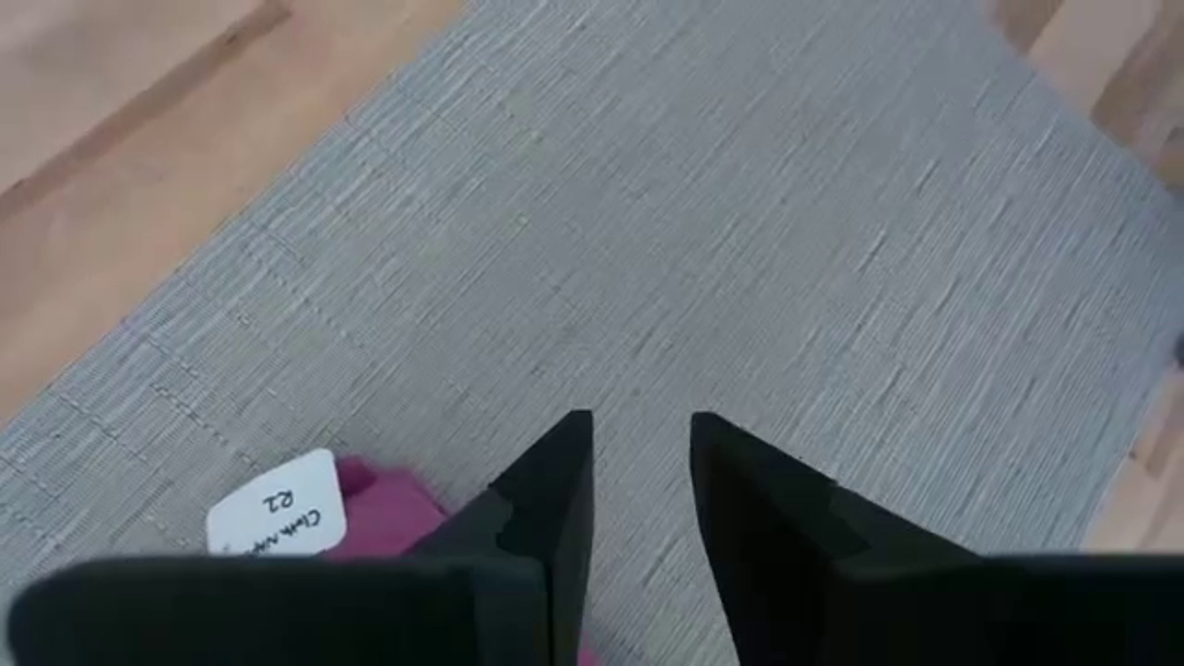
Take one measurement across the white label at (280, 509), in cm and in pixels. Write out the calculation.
True span ≈ 4.6 cm
Endpoints: (207, 526), (341, 496)
Span in the image = sqrt((341 - 207)^2 + (526 - 496)^2) = 137 px
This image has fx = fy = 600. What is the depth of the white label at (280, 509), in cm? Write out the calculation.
Depth = focal length * true span / span in the image = 600 * 4.6 / 137 = 20.1 cm
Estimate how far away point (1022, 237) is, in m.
0.295
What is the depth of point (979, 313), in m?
0.283
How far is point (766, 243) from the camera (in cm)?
26.6
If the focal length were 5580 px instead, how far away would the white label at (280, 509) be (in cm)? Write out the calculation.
Depth = focal length * true span / span in the image = 5580 * 4.6 / 137 = 187.4 cm
